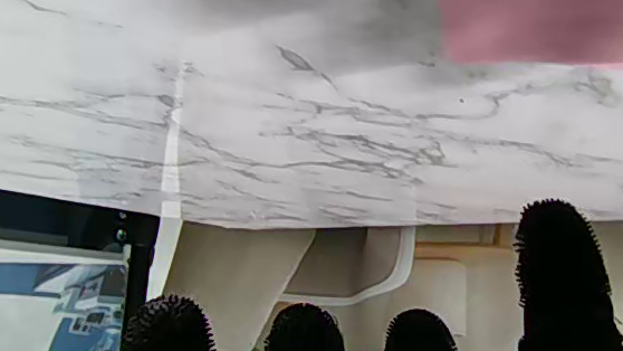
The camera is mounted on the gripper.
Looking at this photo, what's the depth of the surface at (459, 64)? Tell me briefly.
Depth: 6.9 inches.
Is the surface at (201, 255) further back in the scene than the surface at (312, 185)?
yes
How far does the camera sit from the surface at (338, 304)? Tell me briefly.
Approximately 24.4 inches.
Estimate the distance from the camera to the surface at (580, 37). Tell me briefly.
Looks like 5.8 inches.
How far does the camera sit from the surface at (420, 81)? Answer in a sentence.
I'd say 7.6 inches.
